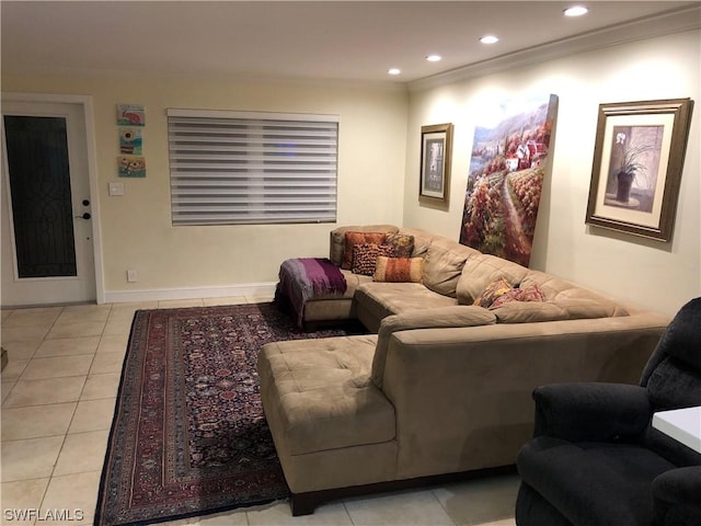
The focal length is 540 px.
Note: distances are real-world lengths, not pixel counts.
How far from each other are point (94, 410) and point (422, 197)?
372cm

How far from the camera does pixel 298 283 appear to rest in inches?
189

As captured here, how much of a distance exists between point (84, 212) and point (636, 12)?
16.2ft

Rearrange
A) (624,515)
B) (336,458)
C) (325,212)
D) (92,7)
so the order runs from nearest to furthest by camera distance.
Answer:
(624,515) → (336,458) → (92,7) → (325,212)

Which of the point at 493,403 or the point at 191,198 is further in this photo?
the point at 191,198

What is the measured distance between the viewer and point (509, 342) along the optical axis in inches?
96.4

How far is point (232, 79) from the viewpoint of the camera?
214 inches

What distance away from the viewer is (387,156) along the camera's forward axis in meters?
6.11

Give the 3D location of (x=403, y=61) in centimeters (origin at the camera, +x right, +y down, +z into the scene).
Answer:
(44, -167, 446)

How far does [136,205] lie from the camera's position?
5422 millimetres

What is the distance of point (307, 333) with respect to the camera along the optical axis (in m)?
4.75

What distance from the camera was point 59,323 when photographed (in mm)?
4852

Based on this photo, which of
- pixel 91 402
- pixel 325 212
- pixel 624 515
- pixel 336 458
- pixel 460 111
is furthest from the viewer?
pixel 325 212

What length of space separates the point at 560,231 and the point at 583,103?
86 centimetres

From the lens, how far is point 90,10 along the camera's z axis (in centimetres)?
293

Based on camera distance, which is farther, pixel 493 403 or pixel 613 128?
pixel 613 128

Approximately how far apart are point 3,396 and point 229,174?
299 cm

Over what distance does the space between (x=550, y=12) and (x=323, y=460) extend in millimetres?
2539

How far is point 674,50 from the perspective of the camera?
2.87m

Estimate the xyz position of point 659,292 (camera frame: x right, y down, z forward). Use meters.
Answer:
(1.71, 0.16, 2.98)

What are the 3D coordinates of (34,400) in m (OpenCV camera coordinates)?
(-1.98, 0.86, 3.38)

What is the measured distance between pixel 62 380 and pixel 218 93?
3138 mm

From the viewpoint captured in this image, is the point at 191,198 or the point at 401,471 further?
the point at 191,198
